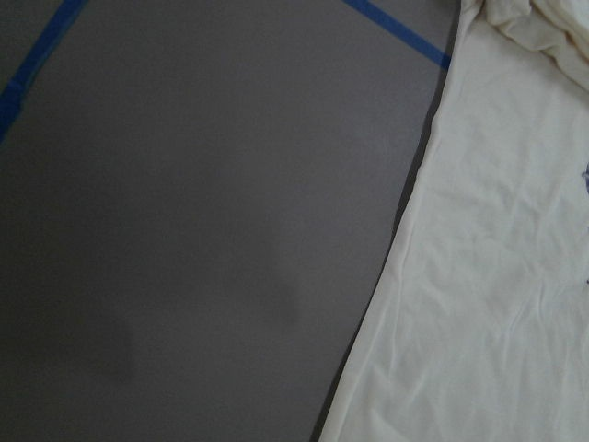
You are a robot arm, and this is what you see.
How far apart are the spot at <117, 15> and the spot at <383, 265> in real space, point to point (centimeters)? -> Around 18 centimeters
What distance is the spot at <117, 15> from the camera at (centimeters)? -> Around 20 centimeters
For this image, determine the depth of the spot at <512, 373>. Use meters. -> Around 0.26 meters
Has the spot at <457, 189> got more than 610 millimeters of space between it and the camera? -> No
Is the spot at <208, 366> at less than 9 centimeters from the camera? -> No
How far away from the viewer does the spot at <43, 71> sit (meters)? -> Around 0.19 meters
